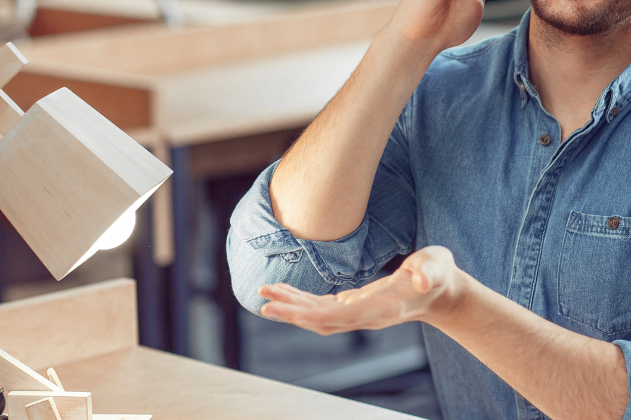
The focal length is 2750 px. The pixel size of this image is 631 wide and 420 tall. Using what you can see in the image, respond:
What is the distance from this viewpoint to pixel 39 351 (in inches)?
115

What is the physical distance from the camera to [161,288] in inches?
195

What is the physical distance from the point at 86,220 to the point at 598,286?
768 mm

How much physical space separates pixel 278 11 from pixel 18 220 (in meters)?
5.13

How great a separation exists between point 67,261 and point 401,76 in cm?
80

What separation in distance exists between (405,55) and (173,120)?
2277mm

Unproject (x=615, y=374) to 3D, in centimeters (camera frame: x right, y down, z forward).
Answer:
(26, 14, 234)

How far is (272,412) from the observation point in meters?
2.71

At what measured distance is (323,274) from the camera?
2887 millimetres

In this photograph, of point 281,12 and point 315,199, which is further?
point 281,12

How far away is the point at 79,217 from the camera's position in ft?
6.92

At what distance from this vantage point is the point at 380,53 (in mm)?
2832

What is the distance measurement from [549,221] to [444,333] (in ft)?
0.51

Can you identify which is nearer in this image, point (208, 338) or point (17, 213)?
point (17, 213)

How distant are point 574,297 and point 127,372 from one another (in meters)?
0.50

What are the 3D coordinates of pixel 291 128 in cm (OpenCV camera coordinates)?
(-4, -15, 517)

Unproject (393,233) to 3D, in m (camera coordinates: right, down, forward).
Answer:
(0.09, 0.03, 3.03)

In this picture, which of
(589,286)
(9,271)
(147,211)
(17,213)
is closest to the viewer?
(17,213)

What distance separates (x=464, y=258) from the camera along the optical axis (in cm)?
292

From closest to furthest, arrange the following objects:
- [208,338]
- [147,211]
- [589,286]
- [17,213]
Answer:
[17,213] < [589,286] < [147,211] < [208,338]

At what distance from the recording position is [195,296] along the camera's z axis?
6365mm

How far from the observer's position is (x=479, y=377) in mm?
2863

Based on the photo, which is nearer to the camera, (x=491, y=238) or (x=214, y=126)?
(x=491, y=238)
